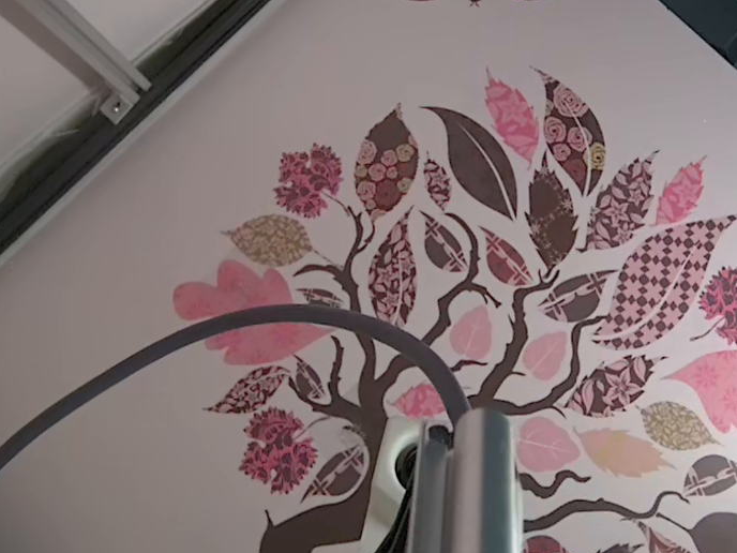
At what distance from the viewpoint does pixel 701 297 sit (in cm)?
76.5

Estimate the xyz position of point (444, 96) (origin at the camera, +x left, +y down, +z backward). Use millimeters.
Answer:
(-95, -203, -849)

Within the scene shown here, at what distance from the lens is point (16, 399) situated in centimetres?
86.0

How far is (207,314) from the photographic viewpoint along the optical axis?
84.6cm

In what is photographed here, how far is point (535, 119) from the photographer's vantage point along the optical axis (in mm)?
827

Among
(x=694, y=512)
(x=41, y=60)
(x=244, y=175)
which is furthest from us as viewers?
(x=244, y=175)

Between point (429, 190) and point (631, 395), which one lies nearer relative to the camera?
point (631, 395)

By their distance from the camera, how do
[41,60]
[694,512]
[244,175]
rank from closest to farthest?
[694,512]
[41,60]
[244,175]

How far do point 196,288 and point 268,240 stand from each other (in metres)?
0.096

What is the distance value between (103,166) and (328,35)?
30.5 centimetres

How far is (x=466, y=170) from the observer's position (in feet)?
2.724

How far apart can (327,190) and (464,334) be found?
0.226 metres

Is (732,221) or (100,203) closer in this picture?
(732,221)

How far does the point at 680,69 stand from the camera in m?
0.809

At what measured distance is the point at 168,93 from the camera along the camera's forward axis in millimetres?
885

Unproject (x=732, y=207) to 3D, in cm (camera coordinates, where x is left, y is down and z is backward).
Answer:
(-41.7, -7.5, -77.4)

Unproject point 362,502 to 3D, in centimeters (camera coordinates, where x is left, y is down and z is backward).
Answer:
(0.1, 22.5, -78.6)

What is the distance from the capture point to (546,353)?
0.782 metres

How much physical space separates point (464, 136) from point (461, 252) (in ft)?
0.429

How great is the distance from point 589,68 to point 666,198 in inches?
6.81

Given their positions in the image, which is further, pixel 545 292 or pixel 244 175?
pixel 244 175

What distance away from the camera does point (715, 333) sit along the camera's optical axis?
0.757 meters

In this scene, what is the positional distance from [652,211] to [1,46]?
695 mm
